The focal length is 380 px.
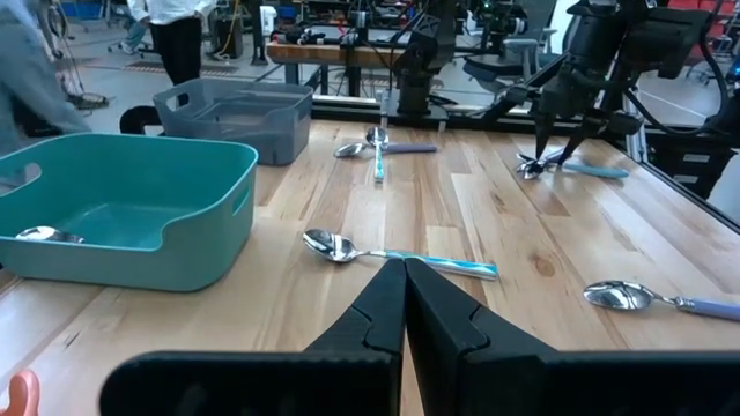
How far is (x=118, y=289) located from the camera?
29.8cm

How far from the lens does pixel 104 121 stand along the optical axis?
275.9 cm

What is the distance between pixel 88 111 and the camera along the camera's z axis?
2.942 m

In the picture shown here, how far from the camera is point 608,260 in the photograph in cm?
36.8

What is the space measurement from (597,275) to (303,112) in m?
0.413

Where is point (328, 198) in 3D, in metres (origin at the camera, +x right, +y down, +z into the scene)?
(-0.052, -0.016, 0.447)

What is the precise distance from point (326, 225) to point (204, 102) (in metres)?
0.369

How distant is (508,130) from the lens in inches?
27.59

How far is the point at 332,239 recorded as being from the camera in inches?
13.64

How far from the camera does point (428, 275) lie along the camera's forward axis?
91mm

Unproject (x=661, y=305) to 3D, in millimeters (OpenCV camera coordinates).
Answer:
(247, 80, 316)

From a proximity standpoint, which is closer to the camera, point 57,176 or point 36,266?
point 36,266

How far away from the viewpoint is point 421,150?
1.938 ft

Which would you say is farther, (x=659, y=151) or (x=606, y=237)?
(x=659, y=151)

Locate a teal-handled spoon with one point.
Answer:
(393, 252)

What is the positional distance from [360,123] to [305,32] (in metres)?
1.239

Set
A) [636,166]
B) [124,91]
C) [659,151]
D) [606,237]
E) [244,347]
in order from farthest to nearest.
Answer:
[124,91] → [659,151] → [636,166] → [606,237] → [244,347]

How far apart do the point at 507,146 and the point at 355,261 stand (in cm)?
41.1
